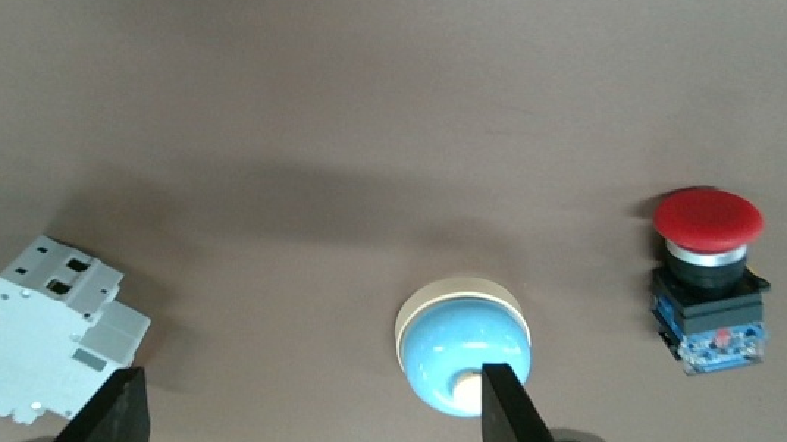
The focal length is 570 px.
Q1. Two claims: the white breaker at pixel <59, 334> is to the left of the red-capped black button at pixel <705, 221>, or the white breaker at pixel <59, 334> is to the right of the red-capped black button at pixel <705, 221>, from the camera's view. Which direction appears in the false claim: left or right?
(A) right
(B) left
A1. (A)

Q2. If you stood in front of the camera, facing it, which way, right or left, would you turn your head to look straight at the white breaker at pixel <59, 334>?
(A) left
(B) right
A2. (B)

Q3. Turned upside down, would this picture show the red-capped black button at pixel <705, 221> on the gripper's left?
(A) yes
(B) no
A3. (A)

Q4. Plotting raw top-origin pixel (x, y) centers on a standard y-up chart, which point sits nearer the chart's top, the red-capped black button at pixel <705, 221> or the white breaker at pixel <59, 334>?
(A) the red-capped black button
(B) the white breaker
A4. (B)

